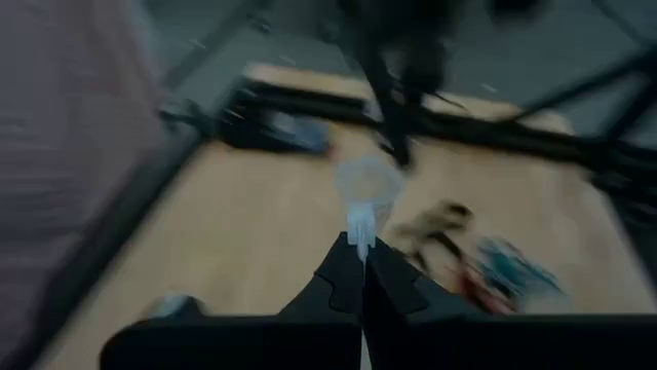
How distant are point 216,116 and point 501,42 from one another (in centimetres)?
306.6

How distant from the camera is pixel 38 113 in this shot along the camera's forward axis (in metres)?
0.91

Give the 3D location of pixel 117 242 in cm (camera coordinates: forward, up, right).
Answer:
(44.2, -7.2, -28.6)

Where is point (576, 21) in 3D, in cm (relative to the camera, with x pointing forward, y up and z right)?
(337.3, 171.2, 252.4)

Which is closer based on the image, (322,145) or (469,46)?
(322,145)

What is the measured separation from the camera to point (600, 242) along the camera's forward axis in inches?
20.03

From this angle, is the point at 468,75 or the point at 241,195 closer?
the point at 241,195

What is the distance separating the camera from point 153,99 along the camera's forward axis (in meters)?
1.35

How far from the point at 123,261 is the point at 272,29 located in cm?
282.4

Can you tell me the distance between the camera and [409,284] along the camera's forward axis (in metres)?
0.07

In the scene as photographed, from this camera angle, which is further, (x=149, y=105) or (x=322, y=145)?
(x=149, y=105)

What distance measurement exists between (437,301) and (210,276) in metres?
0.42

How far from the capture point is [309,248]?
1.546 feet

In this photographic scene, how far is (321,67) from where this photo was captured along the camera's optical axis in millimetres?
2439

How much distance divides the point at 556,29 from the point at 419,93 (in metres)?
3.57

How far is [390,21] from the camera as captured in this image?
0.837 feet

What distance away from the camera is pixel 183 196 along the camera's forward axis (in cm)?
52.2
